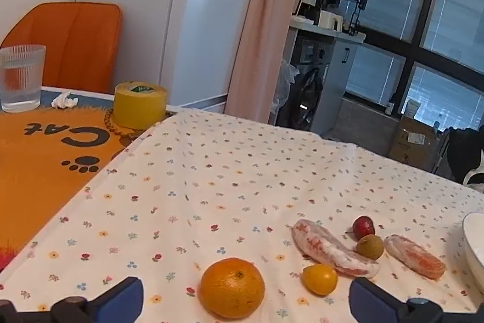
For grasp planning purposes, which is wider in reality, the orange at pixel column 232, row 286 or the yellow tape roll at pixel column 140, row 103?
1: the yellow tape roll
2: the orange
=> 1
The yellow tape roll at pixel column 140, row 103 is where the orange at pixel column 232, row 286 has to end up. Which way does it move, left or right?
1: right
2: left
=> 2
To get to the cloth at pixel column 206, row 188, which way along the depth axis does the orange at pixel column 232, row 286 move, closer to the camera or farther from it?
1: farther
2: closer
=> 1
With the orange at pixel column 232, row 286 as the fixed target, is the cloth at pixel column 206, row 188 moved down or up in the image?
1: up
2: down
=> 2
